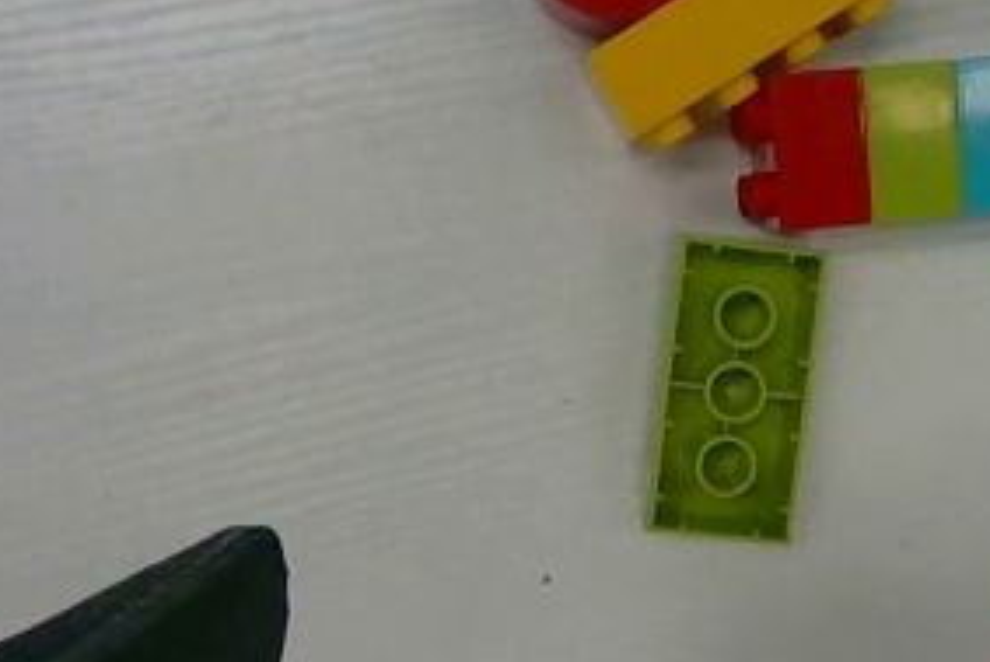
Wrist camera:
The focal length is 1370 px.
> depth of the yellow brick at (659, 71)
Somewhere near 10.6 in.
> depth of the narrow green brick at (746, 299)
Somewhere near 11.6 in.
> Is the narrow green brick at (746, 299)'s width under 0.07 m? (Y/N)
Y
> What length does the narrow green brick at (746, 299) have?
I'd say 2.4 in.
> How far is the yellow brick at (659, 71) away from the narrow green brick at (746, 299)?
Straight line: 2.1 in.
